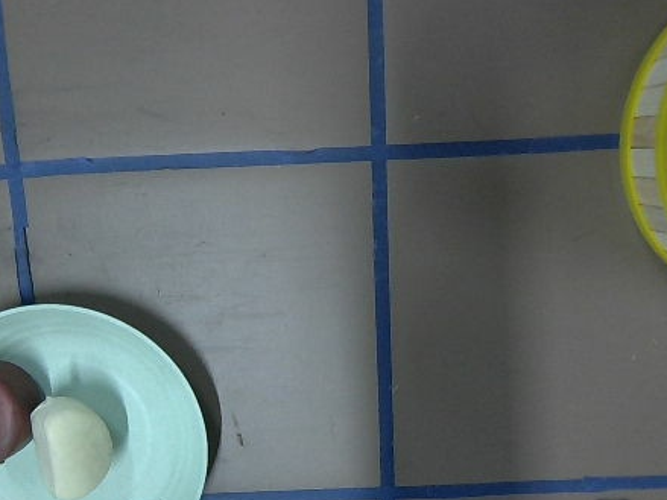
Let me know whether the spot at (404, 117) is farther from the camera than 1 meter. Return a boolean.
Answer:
false
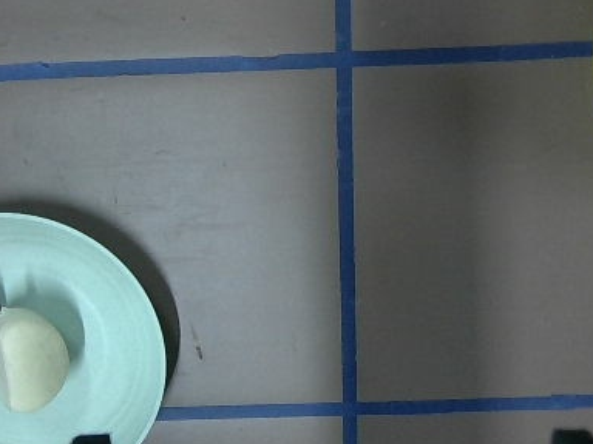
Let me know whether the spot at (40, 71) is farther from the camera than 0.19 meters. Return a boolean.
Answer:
true
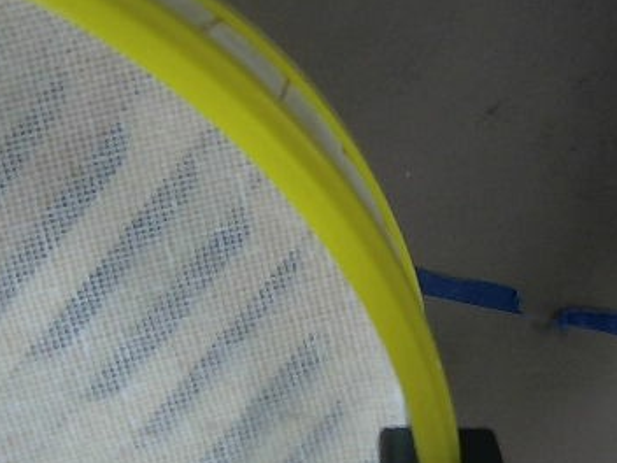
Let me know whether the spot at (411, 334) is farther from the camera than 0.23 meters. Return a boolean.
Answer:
false
